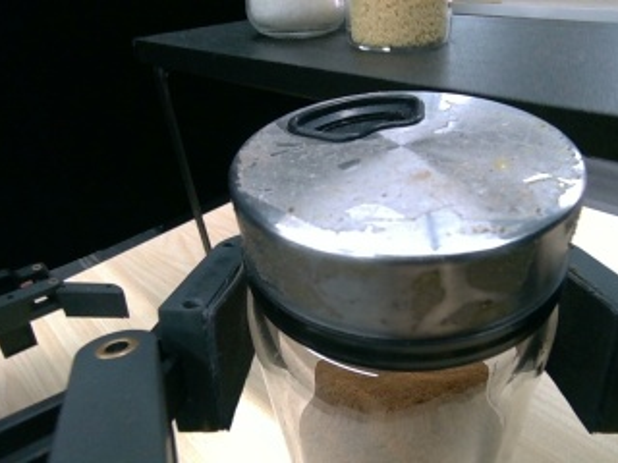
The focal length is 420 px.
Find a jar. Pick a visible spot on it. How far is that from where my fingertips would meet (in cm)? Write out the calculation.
Where the fingertips would meet: pixel (387, 256), depth ≈ 11.2 cm
Jar: pixel (391, 24), depth ≈ 21.8 cm
Ahead = object depth − fingertip depth = 21.8 − 11.2 = 10.6 cm
Right of the fingertips ≈ 1.0 cm
Down from the fingertips ≈ -11.5 cm
Total distance = √(ahead² + right² + down²) = √(10.6² + 1.0² + (-11.5)²) = 15.7 cm
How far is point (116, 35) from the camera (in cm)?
97.3
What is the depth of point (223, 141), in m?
1.095
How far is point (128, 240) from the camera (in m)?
1.294
